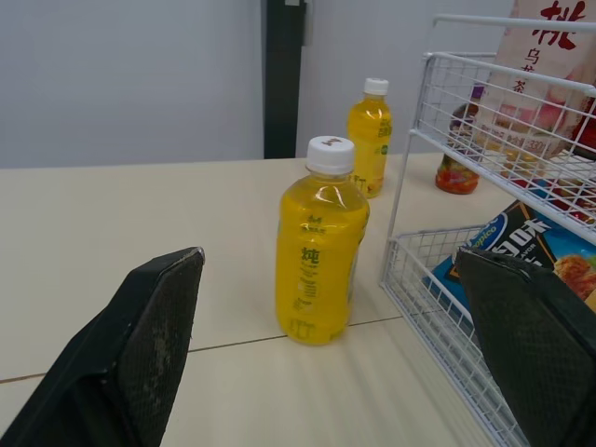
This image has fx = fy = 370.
If two balls were rolled at equal speed straight from the camera, one to the small orange-yellow bottle near (370, 137) and one to the yellow bottle near (318, 252), which object would be hit first, the yellow bottle near (318, 252) or the small orange-yellow bottle near (370, 137)?
The yellow bottle.
Would it be accurate to say the yellow bottle near (318, 252) is farther from the camera than the small orange-yellow bottle near (370, 137)?
No.
